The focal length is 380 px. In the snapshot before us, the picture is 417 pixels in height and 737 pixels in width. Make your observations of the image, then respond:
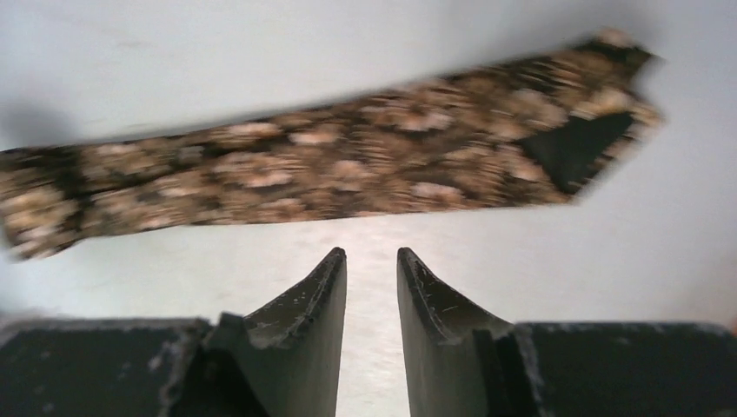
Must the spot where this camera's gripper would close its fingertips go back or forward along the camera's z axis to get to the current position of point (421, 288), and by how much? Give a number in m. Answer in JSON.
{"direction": "back", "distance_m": 0.052}

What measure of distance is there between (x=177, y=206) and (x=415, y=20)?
0.19 meters

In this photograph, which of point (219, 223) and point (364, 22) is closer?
point (364, 22)

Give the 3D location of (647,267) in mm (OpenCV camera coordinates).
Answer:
(158, 33, 213)

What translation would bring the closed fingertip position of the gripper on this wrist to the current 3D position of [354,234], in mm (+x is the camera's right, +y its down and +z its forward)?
(-11, -2, 95)

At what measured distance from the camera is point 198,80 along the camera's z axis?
0.717 feet

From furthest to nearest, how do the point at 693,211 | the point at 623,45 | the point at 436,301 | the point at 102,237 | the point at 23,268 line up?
the point at 23,268 → the point at 102,237 → the point at 693,211 → the point at 623,45 → the point at 436,301

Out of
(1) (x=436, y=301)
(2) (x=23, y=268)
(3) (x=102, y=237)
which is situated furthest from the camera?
(2) (x=23, y=268)

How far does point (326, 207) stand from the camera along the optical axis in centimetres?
23.1

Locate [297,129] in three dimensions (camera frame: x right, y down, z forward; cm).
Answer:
(-4.1, -4.5, 21.0)

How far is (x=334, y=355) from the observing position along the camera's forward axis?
0.10m

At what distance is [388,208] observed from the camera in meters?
0.23

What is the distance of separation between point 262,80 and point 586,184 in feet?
0.61

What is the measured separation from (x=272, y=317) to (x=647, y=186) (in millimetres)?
203

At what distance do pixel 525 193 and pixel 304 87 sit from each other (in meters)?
0.14

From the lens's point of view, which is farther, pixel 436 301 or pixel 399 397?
pixel 399 397

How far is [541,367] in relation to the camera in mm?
32

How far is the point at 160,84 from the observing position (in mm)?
225

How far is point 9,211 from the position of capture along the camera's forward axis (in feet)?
0.75

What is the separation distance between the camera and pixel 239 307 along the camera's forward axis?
29.9 cm

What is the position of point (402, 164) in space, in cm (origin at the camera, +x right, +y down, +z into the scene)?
(1.7, -2.5, 20.8)

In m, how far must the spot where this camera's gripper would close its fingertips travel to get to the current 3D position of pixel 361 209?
0.08

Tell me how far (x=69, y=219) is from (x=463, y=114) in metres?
0.26

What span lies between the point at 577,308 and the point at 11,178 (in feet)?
1.18

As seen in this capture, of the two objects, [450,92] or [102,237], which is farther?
[102,237]

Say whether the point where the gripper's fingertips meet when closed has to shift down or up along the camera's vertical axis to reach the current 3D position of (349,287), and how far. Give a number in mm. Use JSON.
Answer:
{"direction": "down", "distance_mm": 38}

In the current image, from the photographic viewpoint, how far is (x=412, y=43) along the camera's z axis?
0.19 meters
